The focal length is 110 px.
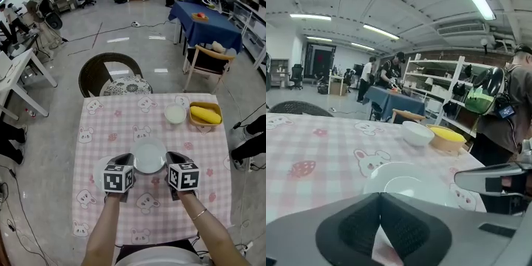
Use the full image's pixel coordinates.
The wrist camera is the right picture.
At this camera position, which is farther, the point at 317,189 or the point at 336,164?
the point at 336,164

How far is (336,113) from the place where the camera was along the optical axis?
7.721ft

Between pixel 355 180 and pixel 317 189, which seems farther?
pixel 355 180

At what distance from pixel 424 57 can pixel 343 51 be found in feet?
13.686

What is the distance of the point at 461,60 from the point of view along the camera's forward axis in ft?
7.164

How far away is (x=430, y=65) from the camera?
10.750ft

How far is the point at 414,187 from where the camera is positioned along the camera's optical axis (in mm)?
183

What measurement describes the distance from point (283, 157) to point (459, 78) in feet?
11.017

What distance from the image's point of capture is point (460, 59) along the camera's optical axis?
2.190m

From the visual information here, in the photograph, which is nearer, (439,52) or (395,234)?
(395,234)

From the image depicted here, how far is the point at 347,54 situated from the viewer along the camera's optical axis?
489.9 cm

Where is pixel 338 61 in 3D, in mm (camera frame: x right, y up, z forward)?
(-3027, 3867, 4841)

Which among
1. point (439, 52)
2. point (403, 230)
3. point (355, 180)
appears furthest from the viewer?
point (439, 52)

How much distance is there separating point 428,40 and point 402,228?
508.8 cm

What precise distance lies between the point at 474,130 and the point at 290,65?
6749 millimetres

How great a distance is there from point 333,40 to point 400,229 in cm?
726.1

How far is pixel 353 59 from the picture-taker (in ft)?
17.052

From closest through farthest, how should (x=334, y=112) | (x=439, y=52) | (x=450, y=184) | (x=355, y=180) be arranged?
(x=355, y=180)
(x=450, y=184)
(x=334, y=112)
(x=439, y=52)

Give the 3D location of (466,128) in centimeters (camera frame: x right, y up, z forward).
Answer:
(150.7, 11.6, 238.6)

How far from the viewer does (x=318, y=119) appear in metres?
0.281

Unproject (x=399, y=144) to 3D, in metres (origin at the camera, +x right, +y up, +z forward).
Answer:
(0.001, -0.032, 0.311)

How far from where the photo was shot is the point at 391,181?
17.6 centimetres

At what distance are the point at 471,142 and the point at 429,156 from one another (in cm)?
251.5
